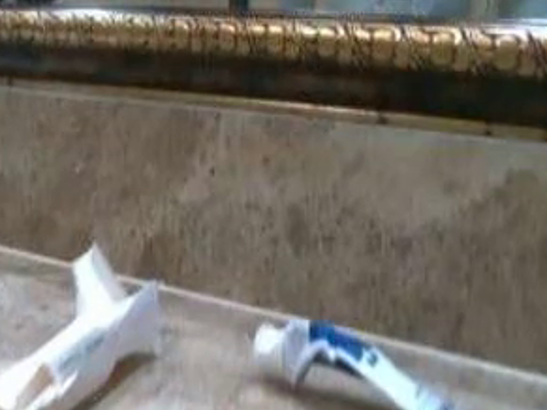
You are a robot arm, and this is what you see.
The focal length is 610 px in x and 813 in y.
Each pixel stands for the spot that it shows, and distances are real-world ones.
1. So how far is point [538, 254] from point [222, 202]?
23 cm
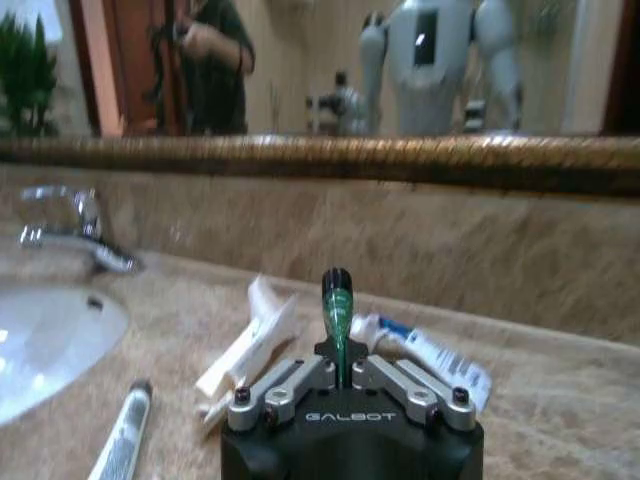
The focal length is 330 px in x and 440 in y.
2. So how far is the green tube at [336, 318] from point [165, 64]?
161 cm
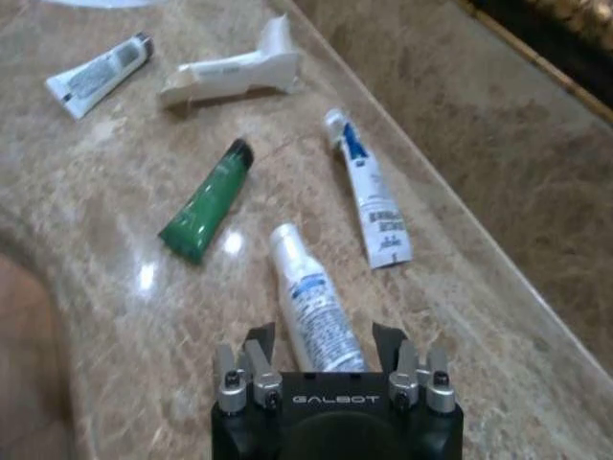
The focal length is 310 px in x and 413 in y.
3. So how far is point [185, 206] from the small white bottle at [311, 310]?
13 cm
